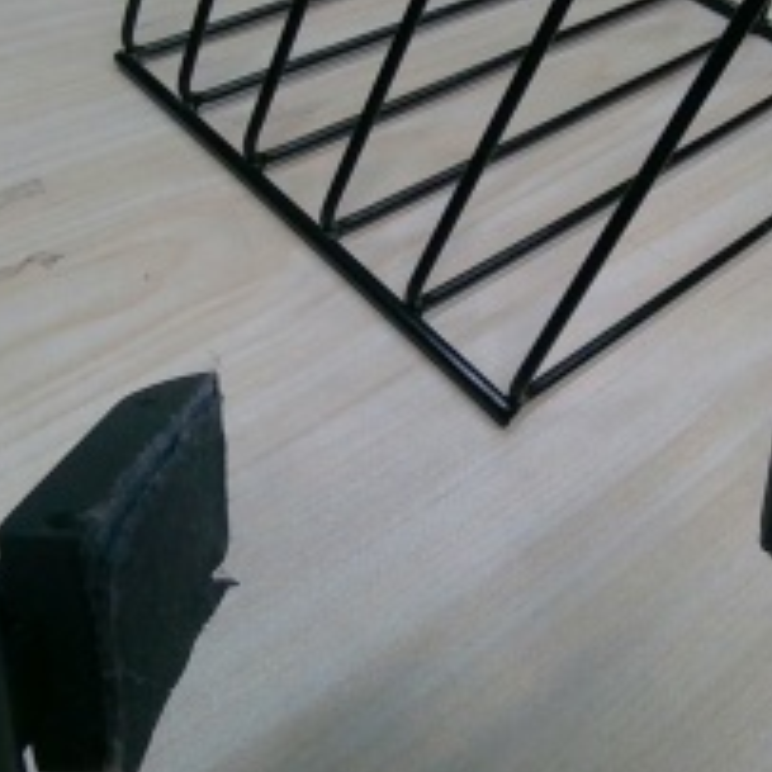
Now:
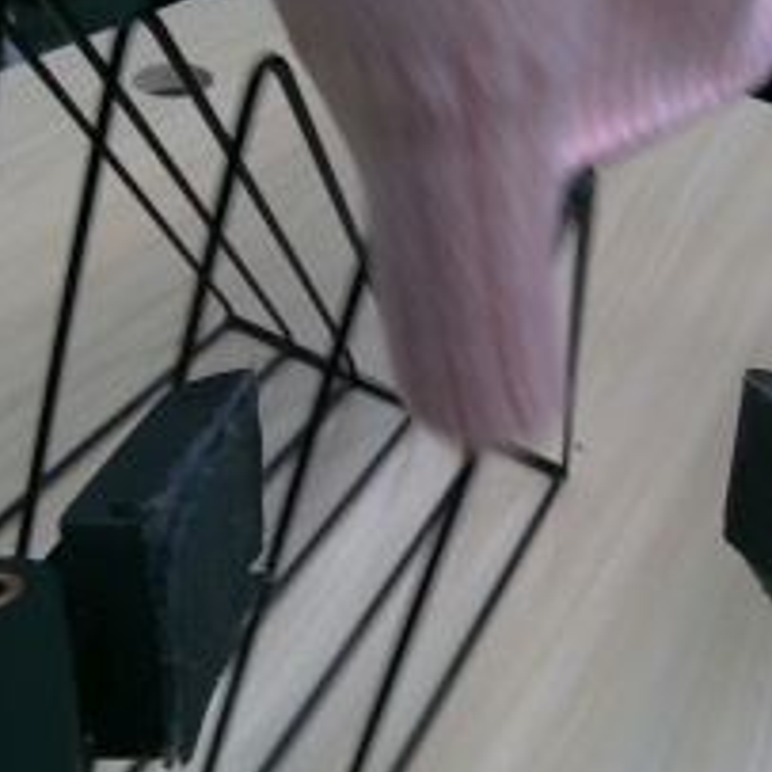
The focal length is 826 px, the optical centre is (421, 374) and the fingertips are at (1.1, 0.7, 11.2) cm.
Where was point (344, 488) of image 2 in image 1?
[646, 65]
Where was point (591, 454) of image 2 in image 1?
out of view
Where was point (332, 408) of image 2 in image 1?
[656, 1]
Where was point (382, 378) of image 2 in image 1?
out of view
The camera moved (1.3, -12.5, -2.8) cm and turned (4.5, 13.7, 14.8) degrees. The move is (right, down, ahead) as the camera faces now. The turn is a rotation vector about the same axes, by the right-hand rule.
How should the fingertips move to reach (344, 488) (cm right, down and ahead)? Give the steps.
Match in image 1: (646, 65)
Lens distortion: small
With the camera's turn undone = (646, 65) rotated by (-4.5, -13.7, -14.8) degrees = (369, 123)
Disparity in y = 123 - 488 = -365 px
Pixels from centre = 123 - 374 = -251 px
Depth = (focal length · move down - pixels from centre · move ahead) / disparity = (826 · (-12.5) - (-251) · (-2.8)) / (-365) = (-10325 - 702.8) / (-365) = -11027.8 / (-365) = 30.2 cm
Right of the camera = (x - centre x) · depth / focal length = (344 - 421) · 30.2 / 826 = -2.8 cm
Down from the camera = (y - centre y) · depth / focal length = (488 - 374) · 30.2 / 826 = 4.2 cm
From the fingertips = (right, down, depth) - fingertips = (-2.8, 4.2, 30.2) - (1.1, 0.7, 11.2) = (-3.9, 3.5, 19.0) cm
Between the fingers? no
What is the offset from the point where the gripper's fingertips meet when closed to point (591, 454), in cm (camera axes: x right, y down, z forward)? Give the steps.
Match in image 1: out of view, so can't triangulate
Depth by eye ≈ 33.2 cm
Right of the camera = (x - centre x) · depth / focal length = (591 - 421) · 33.2 / 826 = 6.8 cm
Down from the camera = (y - centre y) · depth / focal length = (454 - 374) · 33.2 / 826 = 3.2 cm
From the fingertips = (right, down, depth) - fingertips = (6.8, 3.2, 33.2) - (1.1, 0.7, 11.2) = (5.7, 2.5, 22.0) cm
Between the fingers? no
